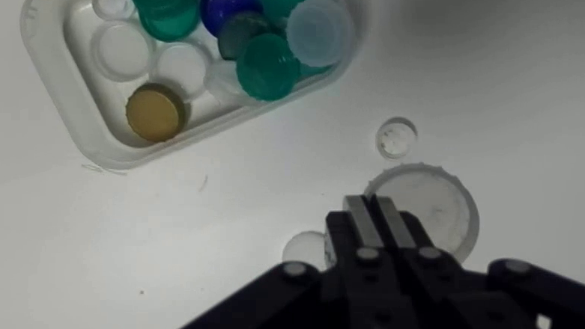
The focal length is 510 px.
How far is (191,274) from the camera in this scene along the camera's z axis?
0.375 metres

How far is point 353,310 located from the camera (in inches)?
3.87

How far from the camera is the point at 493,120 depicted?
364mm

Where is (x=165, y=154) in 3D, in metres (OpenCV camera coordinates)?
(-0.090, -0.007, 0.357)

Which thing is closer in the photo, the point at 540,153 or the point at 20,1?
the point at 20,1

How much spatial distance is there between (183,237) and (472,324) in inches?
11.71

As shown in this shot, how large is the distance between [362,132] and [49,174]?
0.223 meters

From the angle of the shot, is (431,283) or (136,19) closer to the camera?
(431,283)

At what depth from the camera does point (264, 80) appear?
31.7cm

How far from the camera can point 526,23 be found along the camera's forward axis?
1.161ft

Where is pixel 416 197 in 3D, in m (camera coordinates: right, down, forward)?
(0.046, 0.012, 0.191)

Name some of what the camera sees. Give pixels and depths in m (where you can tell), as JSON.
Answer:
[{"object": "clear disc", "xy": [437, 208]}, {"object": "lunchbox", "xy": [52, 55], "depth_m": 0.342}, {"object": "small white ring", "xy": [397, 138]}]

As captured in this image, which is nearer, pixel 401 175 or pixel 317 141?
pixel 401 175

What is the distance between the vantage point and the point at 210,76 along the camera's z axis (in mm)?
332

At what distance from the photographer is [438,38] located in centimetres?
35.3

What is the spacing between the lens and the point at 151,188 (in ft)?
1.190

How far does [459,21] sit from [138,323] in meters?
0.316

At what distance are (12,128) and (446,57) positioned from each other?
0.304 meters
